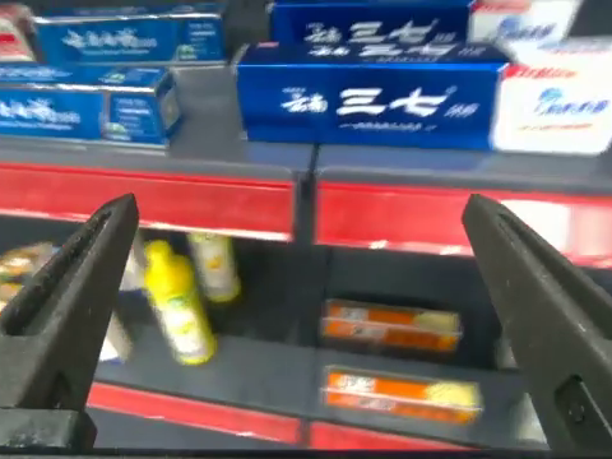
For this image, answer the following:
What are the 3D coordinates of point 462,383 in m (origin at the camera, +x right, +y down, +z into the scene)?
(0.226, 0.225, 0.631)

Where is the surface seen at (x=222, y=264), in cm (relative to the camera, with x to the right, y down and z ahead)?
(-13.4, 5.6, 65.3)

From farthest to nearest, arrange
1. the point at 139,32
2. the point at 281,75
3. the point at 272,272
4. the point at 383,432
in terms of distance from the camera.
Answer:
1. the point at 272,272
2. the point at 383,432
3. the point at 139,32
4. the point at 281,75

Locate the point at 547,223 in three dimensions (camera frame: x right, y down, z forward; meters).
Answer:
(0.141, -0.003, 0.260)

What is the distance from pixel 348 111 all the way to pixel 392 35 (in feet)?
0.39

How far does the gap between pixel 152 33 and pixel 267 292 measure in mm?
457

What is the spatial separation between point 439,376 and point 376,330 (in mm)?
110

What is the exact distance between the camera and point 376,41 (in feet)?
0.91

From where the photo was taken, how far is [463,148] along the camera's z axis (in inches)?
11.27

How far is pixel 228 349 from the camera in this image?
0.65 metres

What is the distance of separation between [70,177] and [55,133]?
0.04 metres

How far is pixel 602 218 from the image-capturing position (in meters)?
0.26

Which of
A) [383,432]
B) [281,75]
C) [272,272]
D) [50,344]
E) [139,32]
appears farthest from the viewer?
[272,272]

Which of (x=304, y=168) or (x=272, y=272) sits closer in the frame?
(x=304, y=168)

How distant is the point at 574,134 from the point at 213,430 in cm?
56.1

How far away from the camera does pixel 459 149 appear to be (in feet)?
0.94

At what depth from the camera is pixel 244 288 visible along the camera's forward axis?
0.72 metres

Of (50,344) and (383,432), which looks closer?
(50,344)

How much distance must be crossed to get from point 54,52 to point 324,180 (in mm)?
318

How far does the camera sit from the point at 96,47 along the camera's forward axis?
38.2 centimetres

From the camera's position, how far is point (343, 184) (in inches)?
10.50

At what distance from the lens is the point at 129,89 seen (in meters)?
0.26
